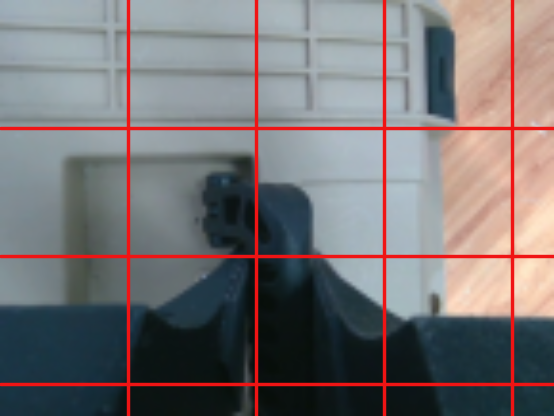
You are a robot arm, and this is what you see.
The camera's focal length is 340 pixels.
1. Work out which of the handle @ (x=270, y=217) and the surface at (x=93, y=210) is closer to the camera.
handle @ (x=270, y=217)
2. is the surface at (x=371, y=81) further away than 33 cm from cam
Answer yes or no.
no
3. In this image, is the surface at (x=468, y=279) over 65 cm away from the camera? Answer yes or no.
no
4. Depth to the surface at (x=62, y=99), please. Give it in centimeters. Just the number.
16.4
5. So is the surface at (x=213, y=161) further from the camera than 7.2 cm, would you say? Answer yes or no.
yes
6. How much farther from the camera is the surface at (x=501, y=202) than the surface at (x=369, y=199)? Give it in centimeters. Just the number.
21.7
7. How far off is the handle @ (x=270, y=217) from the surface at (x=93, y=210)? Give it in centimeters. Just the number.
10.9
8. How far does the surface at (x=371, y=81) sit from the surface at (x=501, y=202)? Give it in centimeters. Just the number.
31.0
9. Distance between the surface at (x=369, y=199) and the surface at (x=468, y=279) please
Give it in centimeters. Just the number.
28.9
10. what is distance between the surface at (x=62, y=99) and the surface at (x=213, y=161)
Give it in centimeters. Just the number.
7.8
